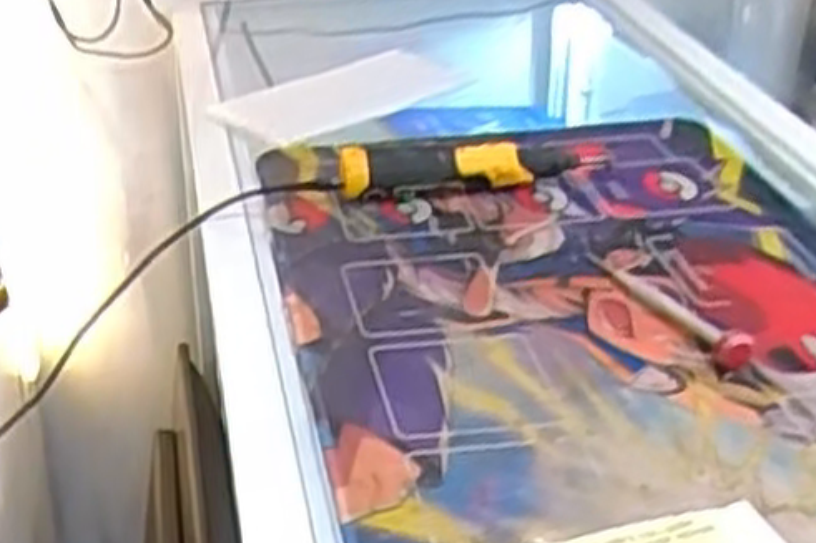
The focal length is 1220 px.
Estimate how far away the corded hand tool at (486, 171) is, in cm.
73.8
